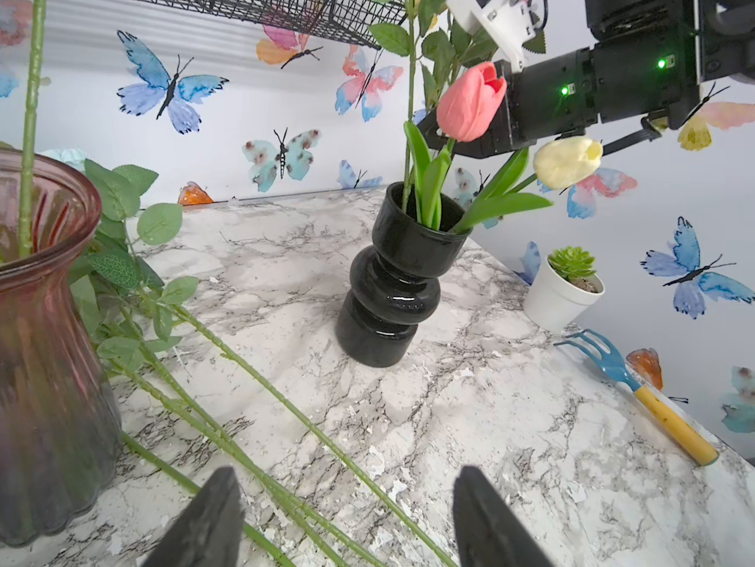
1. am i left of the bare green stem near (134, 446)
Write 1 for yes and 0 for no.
0
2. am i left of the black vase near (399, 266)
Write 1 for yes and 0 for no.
1
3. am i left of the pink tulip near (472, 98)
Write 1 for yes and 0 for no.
1
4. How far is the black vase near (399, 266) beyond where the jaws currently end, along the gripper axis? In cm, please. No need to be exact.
27 cm
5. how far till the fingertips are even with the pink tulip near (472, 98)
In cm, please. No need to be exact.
19 cm
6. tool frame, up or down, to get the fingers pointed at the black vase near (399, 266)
down
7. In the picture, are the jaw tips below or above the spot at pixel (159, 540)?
above
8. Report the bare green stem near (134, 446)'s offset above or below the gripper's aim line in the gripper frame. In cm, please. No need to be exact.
down by 18 cm
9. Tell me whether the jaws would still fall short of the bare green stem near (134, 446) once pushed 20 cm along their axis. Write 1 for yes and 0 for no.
0
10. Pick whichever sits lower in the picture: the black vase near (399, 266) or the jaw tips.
the jaw tips
